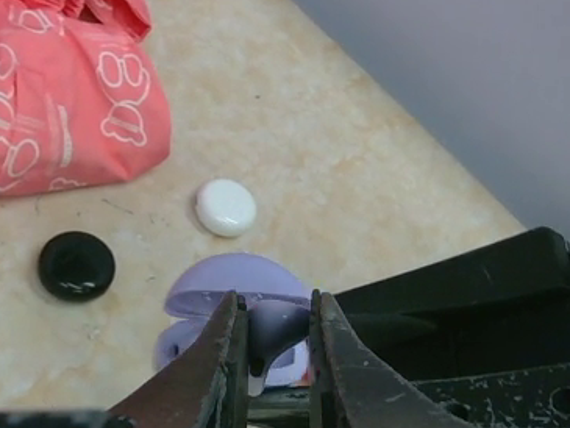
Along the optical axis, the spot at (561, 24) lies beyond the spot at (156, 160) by 159 mm.
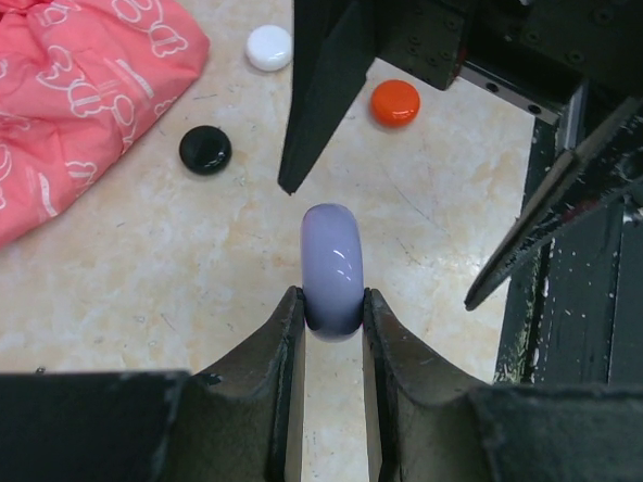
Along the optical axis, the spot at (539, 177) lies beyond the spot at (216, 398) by 368 mm.
